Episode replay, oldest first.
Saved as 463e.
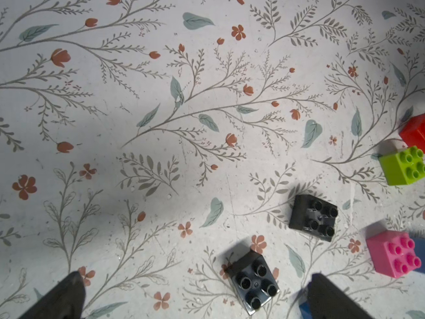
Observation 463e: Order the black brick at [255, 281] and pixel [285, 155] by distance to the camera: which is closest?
the black brick at [255, 281]

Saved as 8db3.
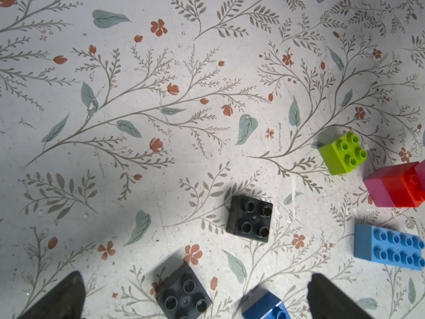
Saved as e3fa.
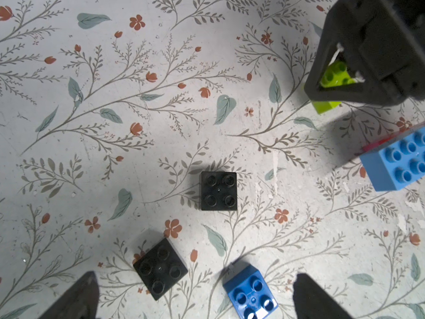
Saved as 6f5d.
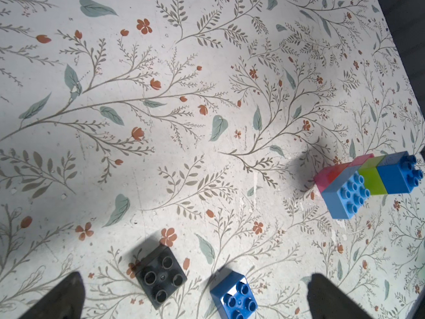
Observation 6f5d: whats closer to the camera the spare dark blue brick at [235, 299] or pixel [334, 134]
the spare dark blue brick at [235, 299]

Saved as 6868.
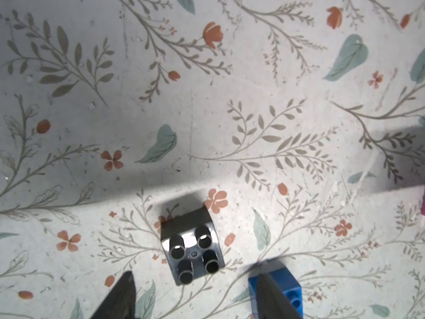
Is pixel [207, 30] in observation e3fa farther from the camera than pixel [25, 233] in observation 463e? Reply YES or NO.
YES

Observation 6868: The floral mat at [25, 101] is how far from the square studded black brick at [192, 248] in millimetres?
116 mm

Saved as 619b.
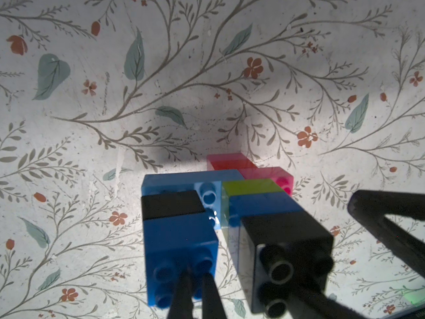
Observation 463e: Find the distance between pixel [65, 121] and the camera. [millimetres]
176 mm

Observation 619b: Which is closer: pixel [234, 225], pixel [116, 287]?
pixel [234, 225]

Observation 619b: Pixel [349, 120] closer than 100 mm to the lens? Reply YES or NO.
NO

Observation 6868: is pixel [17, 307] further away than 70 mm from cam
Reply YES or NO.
YES

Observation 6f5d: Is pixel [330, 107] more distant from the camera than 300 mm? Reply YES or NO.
YES

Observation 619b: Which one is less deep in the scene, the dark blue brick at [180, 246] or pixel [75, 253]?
the dark blue brick at [180, 246]

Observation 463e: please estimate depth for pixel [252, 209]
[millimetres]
205 mm

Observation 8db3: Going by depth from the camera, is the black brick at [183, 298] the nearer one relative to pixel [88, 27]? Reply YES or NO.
YES

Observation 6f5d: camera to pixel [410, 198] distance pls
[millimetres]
429 mm

